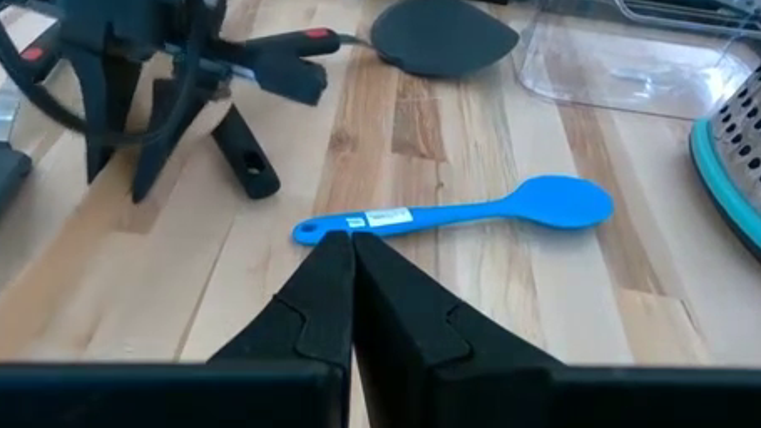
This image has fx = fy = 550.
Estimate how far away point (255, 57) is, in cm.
26.1
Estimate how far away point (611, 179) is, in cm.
37.7
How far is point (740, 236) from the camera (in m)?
0.34
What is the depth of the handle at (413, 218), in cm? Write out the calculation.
Physical span ~ 12.7 cm
Endpoints: (292, 232), (500, 209)
Span in the image = sqrt((500 - 292)**2 + (232 - 209)**2) = 209 px
Distance = focal length * physical span / span in the image = 550 * 12.7 / 209 = 33.4 cm
